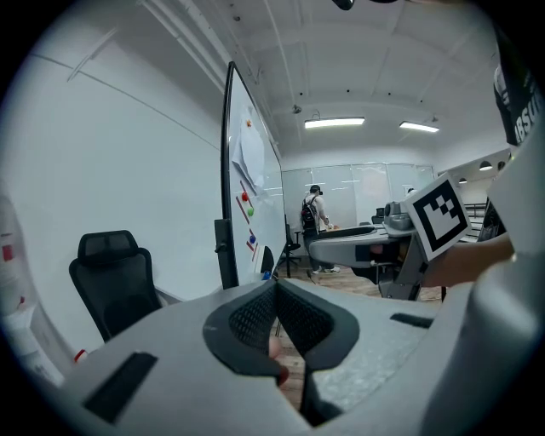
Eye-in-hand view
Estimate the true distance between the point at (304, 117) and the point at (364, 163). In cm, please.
About 203.1 cm.
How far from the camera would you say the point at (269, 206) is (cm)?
The depth is 71.5 cm.
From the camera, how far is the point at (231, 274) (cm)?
26.1 cm, roughly.
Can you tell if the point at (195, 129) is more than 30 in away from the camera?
Yes
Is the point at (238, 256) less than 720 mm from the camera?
Yes
